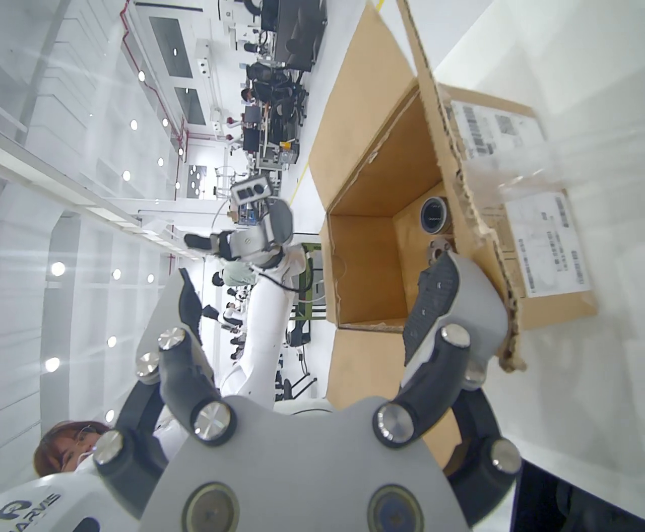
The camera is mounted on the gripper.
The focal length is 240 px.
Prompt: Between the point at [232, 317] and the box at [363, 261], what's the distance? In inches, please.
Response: 127.8 inches.

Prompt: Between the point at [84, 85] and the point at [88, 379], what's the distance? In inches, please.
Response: 191.7 inches.

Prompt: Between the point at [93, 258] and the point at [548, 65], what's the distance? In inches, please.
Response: 239.8 inches.

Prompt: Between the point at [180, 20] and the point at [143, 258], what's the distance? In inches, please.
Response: 195.5 inches.

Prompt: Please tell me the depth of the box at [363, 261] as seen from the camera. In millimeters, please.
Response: 491 millimeters.

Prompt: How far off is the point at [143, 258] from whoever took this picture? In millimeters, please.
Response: 5690 millimeters.

